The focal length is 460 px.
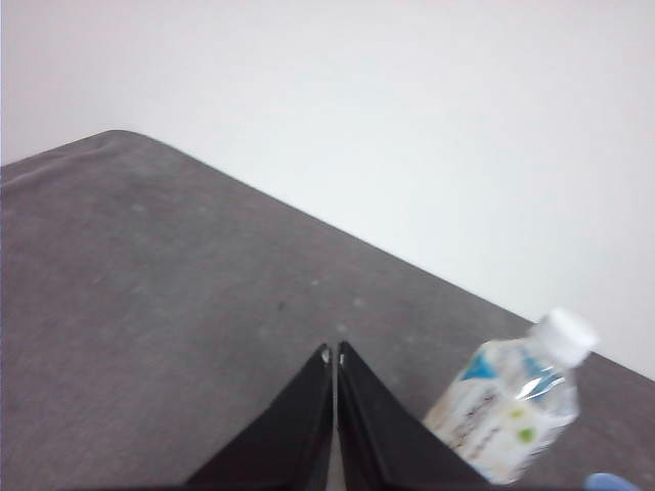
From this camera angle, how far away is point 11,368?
1.067 feet

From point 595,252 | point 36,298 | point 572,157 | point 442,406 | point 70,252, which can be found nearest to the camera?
point 442,406

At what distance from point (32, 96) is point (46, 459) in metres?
0.641

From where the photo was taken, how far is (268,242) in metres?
0.628

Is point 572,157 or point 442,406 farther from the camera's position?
point 572,157

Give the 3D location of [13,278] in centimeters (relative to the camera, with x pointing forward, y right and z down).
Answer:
(39.1, -26.9, 2.7)

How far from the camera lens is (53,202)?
1.650 feet

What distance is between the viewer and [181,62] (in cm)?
67.4

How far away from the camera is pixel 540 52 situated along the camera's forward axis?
60.2 centimetres

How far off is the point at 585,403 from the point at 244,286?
0.503 metres

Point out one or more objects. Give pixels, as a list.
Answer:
- clear bottle (513, 409)

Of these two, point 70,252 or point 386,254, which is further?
point 386,254

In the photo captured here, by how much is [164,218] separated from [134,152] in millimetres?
177

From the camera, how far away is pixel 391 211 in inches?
28.83

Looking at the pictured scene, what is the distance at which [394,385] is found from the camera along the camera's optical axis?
19.35 inches

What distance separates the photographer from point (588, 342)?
0.850 ft

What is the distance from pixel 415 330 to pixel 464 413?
325 millimetres

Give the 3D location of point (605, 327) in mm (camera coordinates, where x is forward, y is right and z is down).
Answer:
(789, 456, 138)
